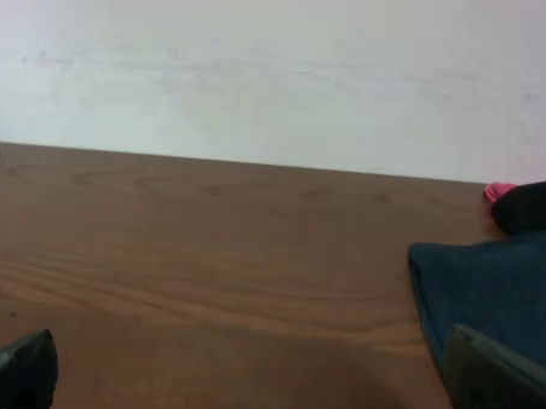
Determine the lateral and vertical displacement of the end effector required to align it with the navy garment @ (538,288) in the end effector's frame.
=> Go 10.2 inches right and 5.2 inches down.
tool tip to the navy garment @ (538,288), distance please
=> The gap is 14.3 inches.
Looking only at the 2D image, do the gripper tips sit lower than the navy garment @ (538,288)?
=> Yes.
